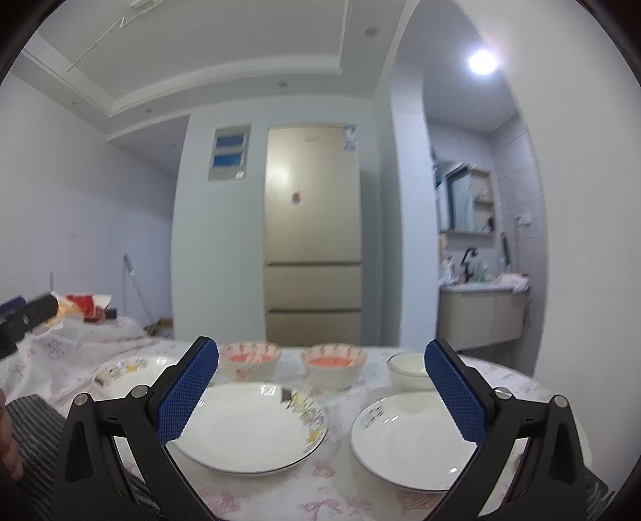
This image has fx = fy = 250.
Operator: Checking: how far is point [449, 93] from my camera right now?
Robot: 1.39 metres.
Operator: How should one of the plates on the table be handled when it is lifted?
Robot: Grip the rim gently and keep it level.
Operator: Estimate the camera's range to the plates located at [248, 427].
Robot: 0.27 metres.
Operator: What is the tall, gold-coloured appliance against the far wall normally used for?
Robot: It is normally used to keep food and drinks cold.
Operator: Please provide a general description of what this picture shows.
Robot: The picture shows white plates and bowls on a table with a floral covering, viewed between two dark gripper jaws with blue pads, in a white-walled room with a tall refrigerator and a washbasin area in the background.
